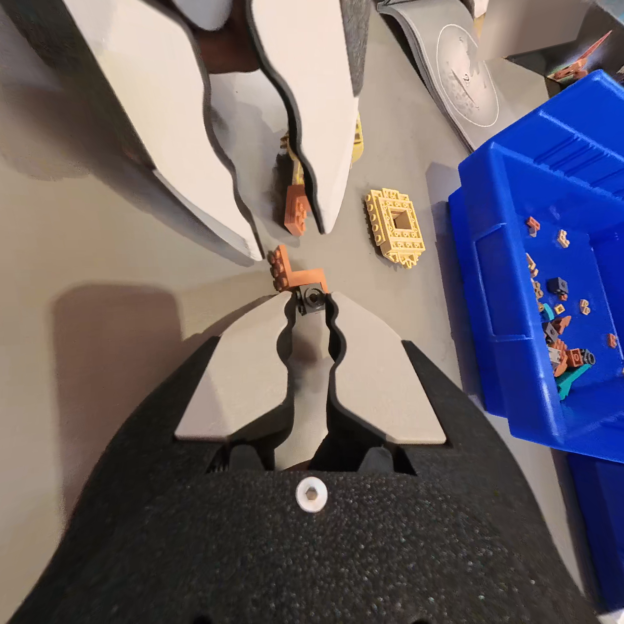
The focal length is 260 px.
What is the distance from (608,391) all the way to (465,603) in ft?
1.077

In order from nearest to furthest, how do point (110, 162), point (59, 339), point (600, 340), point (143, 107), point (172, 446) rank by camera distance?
point (172, 446) < point (143, 107) < point (59, 339) < point (110, 162) < point (600, 340)

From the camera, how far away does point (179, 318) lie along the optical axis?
0.425 feet

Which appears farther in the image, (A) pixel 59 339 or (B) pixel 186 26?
(A) pixel 59 339

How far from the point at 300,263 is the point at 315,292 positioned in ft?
0.093

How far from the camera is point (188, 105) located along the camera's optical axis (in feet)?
0.276

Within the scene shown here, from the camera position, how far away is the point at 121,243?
0.411 feet

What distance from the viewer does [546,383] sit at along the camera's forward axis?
0.157 meters

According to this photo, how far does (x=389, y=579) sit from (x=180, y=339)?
0.119 meters

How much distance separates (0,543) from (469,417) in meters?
0.162

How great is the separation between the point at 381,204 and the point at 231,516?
188 millimetres

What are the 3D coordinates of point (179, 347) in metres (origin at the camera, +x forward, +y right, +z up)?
(0.127, -0.064, -0.017)

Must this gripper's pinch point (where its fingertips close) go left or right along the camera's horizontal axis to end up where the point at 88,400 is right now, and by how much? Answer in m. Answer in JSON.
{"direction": "left", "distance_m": 0.093}

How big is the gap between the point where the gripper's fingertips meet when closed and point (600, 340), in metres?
0.369

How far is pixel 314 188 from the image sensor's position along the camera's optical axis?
111 millimetres

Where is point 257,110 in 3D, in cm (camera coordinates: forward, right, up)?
(17.2, -3.6, 13.2)

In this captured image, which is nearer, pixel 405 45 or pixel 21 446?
pixel 21 446

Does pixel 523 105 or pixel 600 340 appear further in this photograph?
pixel 523 105

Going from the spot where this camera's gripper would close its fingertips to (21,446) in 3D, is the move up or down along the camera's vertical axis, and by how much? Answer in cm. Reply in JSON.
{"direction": "down", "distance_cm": 5.9}

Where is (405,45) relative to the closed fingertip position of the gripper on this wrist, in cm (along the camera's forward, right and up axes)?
(11.3, 9.2, 25.3)

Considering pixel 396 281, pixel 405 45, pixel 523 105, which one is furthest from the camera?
pixel 523 105

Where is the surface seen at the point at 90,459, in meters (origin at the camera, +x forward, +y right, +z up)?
(0.106, -0.090, -0.060)

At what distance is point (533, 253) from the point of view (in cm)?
27.6

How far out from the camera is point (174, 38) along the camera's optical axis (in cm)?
7.4

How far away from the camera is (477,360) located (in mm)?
210

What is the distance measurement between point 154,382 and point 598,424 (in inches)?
10.56

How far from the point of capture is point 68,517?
0.100 meters
